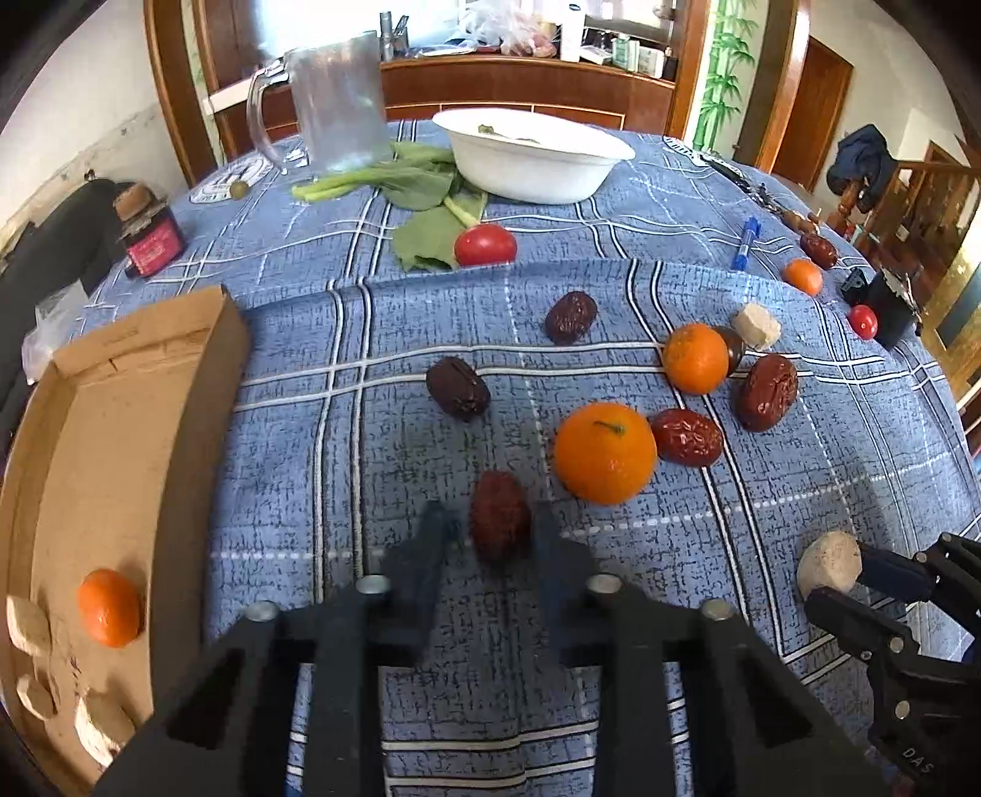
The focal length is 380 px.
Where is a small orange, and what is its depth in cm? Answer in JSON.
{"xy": [604, 452], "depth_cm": 11.2}
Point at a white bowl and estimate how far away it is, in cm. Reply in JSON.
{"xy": [567, 162], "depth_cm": 19.6}
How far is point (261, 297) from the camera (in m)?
0.16
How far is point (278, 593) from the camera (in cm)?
10.8
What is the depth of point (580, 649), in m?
0.06
